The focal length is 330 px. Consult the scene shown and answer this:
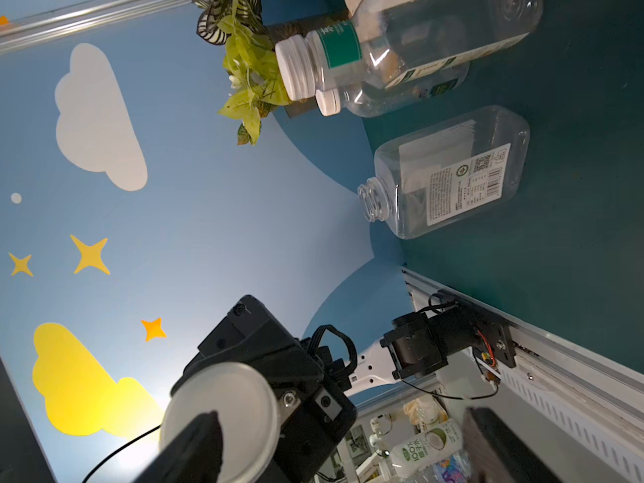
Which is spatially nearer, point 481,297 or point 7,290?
point 481,297

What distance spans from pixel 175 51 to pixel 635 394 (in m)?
0.959

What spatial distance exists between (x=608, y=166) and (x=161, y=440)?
318 mm

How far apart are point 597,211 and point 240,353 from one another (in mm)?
284

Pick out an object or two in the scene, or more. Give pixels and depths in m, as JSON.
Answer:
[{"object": "wider labelled bottle", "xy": [451, 176], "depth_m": 0.308}, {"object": "white bottle cap", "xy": [249, 409], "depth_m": 0.143}]

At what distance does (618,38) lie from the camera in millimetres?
204

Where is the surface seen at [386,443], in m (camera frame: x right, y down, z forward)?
(0.161, 0.466, 0.821)

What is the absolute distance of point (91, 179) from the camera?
80.2 cm

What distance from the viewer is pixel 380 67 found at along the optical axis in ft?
0.820

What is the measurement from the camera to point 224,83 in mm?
801

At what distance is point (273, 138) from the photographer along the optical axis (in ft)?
2.686

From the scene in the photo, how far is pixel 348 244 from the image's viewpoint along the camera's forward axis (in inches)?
33.68

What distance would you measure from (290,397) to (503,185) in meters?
0.283

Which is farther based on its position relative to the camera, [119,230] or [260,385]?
[119,230]

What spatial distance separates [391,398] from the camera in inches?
33.03

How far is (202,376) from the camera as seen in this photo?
146 millimetres

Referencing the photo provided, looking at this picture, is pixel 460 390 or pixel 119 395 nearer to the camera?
pixel 460 390

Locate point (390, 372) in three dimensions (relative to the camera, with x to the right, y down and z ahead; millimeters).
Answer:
(106, 185, 505)
